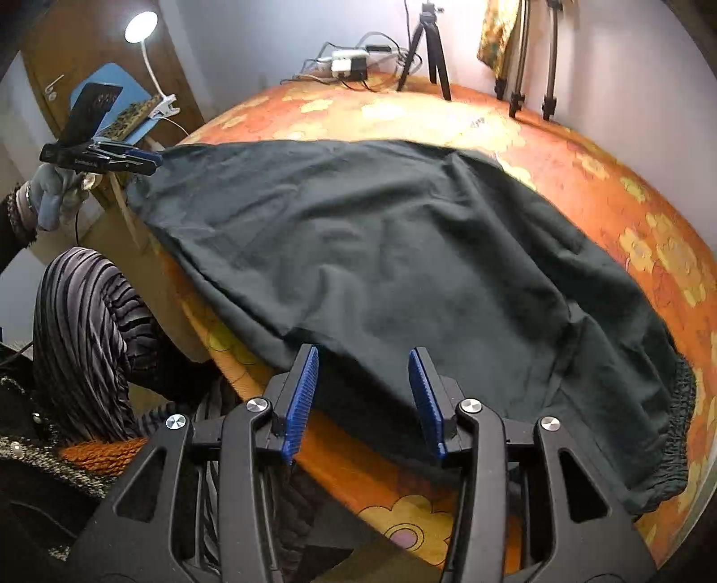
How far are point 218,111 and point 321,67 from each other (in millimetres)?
1317

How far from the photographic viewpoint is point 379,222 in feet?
0.77

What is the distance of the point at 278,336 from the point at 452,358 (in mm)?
114

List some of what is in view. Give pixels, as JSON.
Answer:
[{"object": "elastic waistband", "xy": [676, 425]}, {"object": "clip lamp", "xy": [141, 27]}]

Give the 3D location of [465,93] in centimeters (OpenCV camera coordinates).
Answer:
(21.1, -37.8, 43.4)

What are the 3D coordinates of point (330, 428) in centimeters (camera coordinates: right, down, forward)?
(-1.9, 9.3, 15.9)

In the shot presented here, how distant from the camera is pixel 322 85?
1.775ft

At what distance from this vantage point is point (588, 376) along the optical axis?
0.14 metres

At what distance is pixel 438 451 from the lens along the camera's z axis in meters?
0.07

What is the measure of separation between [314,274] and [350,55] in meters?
0.62

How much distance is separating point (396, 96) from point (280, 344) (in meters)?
0.48

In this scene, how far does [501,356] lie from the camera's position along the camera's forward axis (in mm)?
162

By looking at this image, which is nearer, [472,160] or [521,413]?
[521,413]

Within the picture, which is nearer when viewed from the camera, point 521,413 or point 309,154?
point 521,413

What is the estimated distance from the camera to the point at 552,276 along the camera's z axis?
7.07 inches

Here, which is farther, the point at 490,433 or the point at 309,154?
the point at 309,154

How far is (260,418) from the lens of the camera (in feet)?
0.24

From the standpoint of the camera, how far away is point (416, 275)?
204 millimetres
